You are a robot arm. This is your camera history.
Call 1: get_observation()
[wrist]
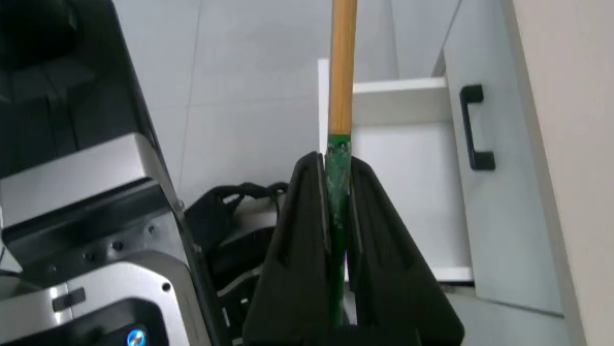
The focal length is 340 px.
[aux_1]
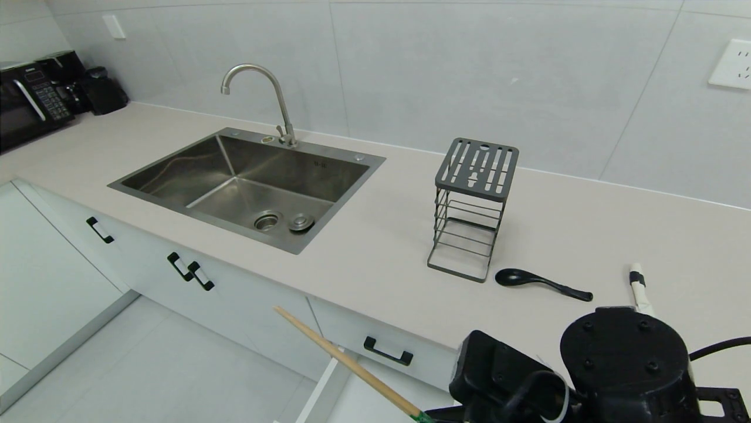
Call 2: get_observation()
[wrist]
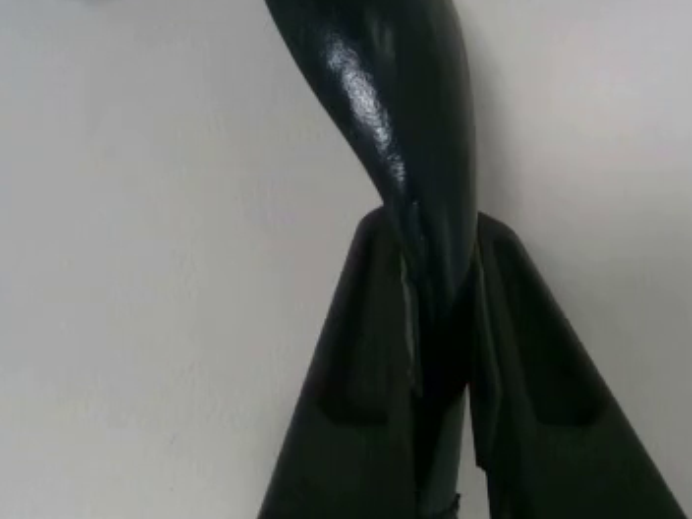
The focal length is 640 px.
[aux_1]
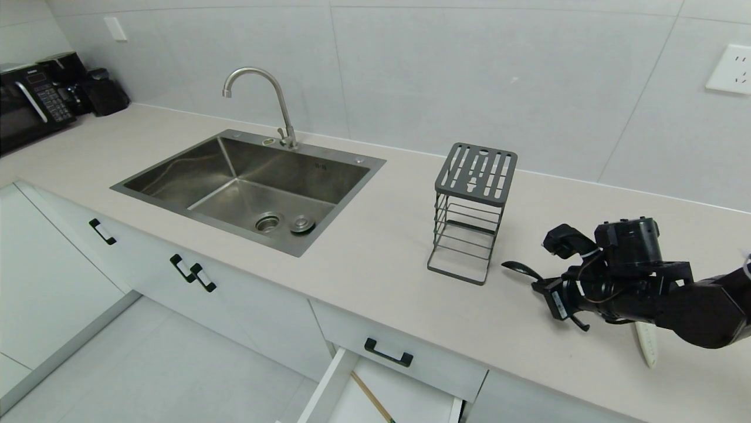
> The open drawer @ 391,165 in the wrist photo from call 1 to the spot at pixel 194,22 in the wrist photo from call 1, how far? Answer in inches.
44.4 inches.
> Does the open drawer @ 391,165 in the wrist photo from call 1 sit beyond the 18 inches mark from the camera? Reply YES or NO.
YES.
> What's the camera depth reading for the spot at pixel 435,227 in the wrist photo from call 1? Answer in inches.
23.7 inches.
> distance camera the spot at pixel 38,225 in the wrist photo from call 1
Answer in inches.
11.6 inches.
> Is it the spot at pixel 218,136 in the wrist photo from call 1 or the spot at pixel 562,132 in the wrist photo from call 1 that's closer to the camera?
The spot at pixel 562,132 in the wrist photo from call 1.
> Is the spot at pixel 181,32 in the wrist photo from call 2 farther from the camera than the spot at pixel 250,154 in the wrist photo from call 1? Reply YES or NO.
NO.
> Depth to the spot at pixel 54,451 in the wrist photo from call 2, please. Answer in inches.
6.3 inches.
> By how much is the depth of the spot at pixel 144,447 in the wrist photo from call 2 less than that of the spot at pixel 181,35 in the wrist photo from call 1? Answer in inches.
47.5 inches.
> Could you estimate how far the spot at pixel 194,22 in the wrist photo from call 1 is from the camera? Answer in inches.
53.8 inches.
